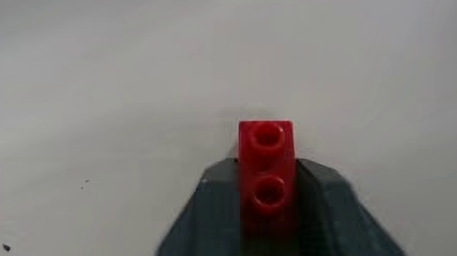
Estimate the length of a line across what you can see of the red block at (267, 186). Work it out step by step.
Physical span: about 3.0 cm
Endpoints: (265, 121), (269, 237)
Span in pixels = sqrt((269 - 265)^2 + (237 - 121)^2) = 116 px
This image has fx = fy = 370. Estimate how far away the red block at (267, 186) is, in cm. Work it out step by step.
Depth = focal length * physical span / span in pixels = 370 * 3.0 / 116 = 9.6 cm
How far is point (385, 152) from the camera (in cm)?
10.0
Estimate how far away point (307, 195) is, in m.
0.08
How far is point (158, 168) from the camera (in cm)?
10.6
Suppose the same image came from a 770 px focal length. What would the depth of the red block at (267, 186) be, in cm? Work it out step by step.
Depth = focal length * physical span / span in pixels = 770 * 3.0 / 116 = 19.9 cm
